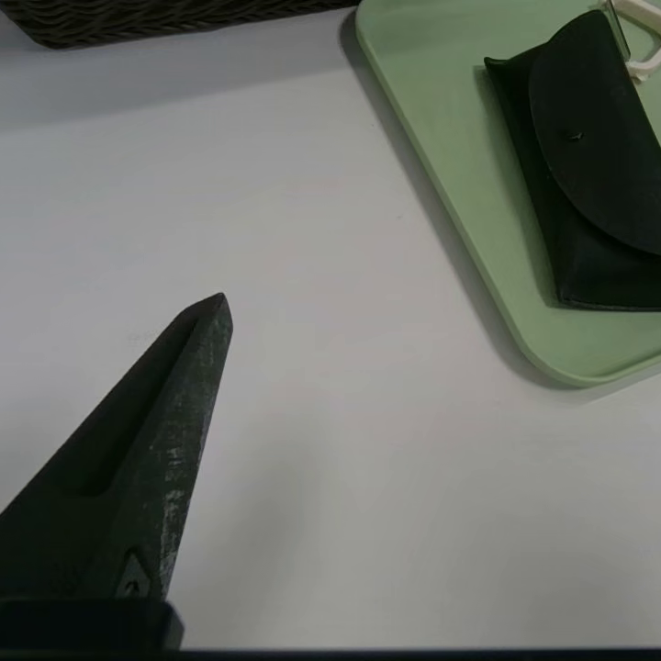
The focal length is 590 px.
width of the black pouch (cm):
6.8
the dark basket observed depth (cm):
29.6
